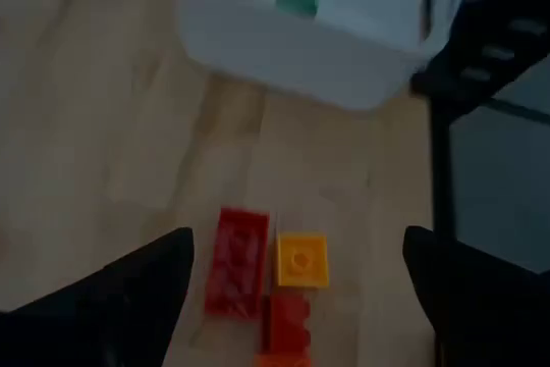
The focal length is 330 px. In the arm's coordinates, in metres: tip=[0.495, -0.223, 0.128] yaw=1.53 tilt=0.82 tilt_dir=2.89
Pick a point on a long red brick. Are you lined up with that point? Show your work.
Long red brick: pixel (237, 261)
Where the gripper would land if lowered vertically: (254, 289)
Error right in the image ≈ -0.011 m
Error up in the image ≈ 0.016 m
Image right, in the arm's axes = (cos(yaw), sin(yaw)) = (cos(1.53), sin(1.53)) = (0.041, 0.999)
Image up, in the arm's axes = (-sin(yaw), cos(yaw)) = (-0.999, 0.041)
Move = error right × image right + error up × image up = -0.011 × (0.041, 0.999) + 0.016 × (-0.999, 0.041) = (-0.016, -0.010) m
New position = tip + move = (0.495, -0.223) + (-0.016, -0.010) = (0.479, -0.233) m
Distance to move = √((-0.016)² + (-0.010)²) = 0.019 m
Lined up (within 0.02 m)? 0.019 < 0.02, so yes
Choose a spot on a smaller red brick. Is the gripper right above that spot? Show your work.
Smaller red brick: pixel (290, 325)
Where the gripper would land if lowered vertically: (254, 289)
Error right in the image ≈ 0.019 m
Error up in the image ≈ -0.020 m
Image right, in the arm's axes = (cos(yaw), sin(yaw)) = (cos(1.53), sin(1.53)) = (0.041, 0.999)
Image up, in the arm's axes = (-sin(yaw), cos(yaw)) = (-0.999, 0.041)
Move = error right × image right + error up × image up = 0.019 × (0.041, 0.999) + (-0.020) × (-0.999, 0.041) = (0.021, 0.018) m
New position = tip + move = (0.495, -0.223) + (0.021, 0.018) = (0.516, -0.205) m
Distance to move = √(0.021² + 0.018²) = 0.028 m
Lined up (within 0.02 m)? 0.028 ≥ 0.02, so no
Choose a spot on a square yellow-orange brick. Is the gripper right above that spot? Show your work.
Square yellow-orange brick: pixel (303, 259)
Where the gripper would land if lowered vertically: (254, 289)
Error right in the image ≈ 0.029 m
Error up in the image ≈ 0.018 m
Image right, in the arm's axes = (cos(yaw), sin(yaw)) = (cos(1.53), sin(1.53)) = (0.041, 0.999)
Image up, in the arm's axes = (-sin(yaw), cos(yaw)) = (-0.999, 0.041)
Move = error right × image right + error up × image up = 0.029 × (0.041, 0.999) + 0.018 × (-0.999, 0.041) = (-0.017, 0.030) m
New position = tip + move = (0.495, -0.223) + (-0.017, 0.030) = (0.478, -0.193) m
Distance to move = √((-0.017)² + 0.030²) = 0.034 m
Lined up (within 0.02 m)? 0.034 ≥ 0.02, so no
